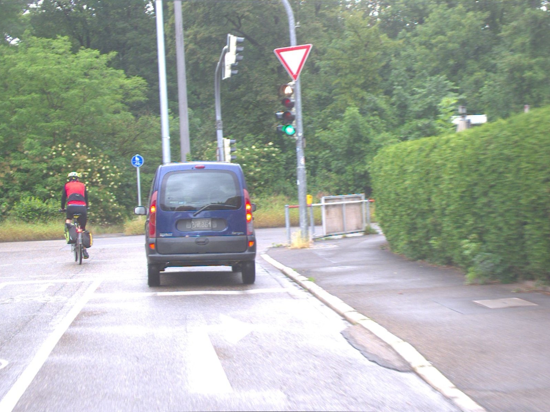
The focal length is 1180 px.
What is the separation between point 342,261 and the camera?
69.0ft

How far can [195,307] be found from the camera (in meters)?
14.4

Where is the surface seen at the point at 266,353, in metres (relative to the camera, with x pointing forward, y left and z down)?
(10.47, 0.08, 1.31)

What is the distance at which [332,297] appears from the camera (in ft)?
48.3

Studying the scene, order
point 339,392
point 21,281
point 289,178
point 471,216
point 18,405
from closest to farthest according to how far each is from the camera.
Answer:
point 18,405 → point 339,392 → point 471,216 → point 21,281 → point 289,178

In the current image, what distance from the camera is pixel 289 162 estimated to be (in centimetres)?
4962

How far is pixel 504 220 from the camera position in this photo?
14356 mm

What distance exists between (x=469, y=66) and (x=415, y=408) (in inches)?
1990

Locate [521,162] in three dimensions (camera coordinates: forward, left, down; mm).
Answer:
(13647, -2852, -501)

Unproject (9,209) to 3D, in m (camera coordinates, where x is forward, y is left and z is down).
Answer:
(41.14, 9.29, 0.14)

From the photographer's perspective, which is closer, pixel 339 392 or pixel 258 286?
pixel 339 392

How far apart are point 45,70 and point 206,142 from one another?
1061cm

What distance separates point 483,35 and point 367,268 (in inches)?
1516

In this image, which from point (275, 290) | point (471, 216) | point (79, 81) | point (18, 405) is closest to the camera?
point (18, 405)

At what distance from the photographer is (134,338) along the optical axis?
11824 millimetres

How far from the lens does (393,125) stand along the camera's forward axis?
48468 millimetres

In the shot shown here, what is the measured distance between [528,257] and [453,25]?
43.6m

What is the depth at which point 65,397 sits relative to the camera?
850 centimetres

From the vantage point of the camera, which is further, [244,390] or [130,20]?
[130,20]

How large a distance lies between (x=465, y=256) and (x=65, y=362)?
7672mm

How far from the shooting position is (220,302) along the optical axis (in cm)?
1517

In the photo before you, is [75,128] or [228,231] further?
[75,128]

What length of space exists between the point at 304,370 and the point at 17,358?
8.80 ft
